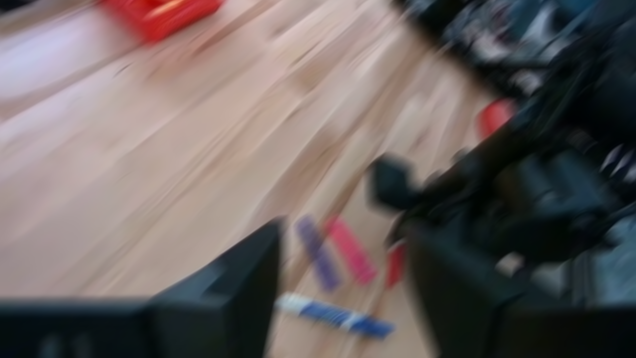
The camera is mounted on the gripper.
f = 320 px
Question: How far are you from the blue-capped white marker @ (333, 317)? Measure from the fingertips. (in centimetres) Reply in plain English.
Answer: 26.3 cm.

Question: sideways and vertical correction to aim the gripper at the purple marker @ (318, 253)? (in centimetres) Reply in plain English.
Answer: Shift it 1.3 cm to the left and 14.4 cm down.

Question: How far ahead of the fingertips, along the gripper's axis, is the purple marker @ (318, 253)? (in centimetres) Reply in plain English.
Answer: Estimated 21.8 cm.

